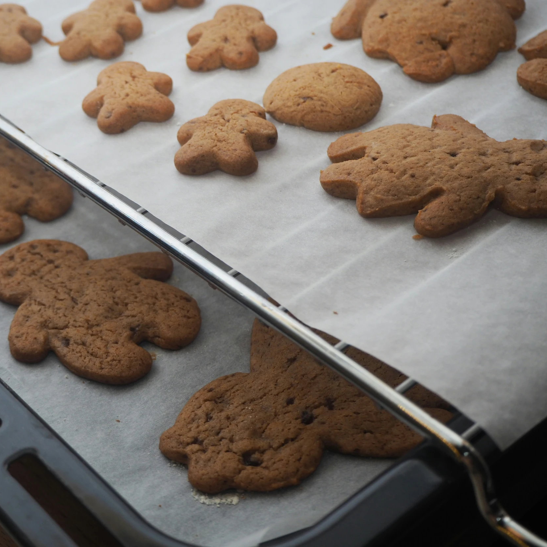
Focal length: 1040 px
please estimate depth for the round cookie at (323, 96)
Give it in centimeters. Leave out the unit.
52.4

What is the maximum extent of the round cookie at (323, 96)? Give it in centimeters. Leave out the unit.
6.0

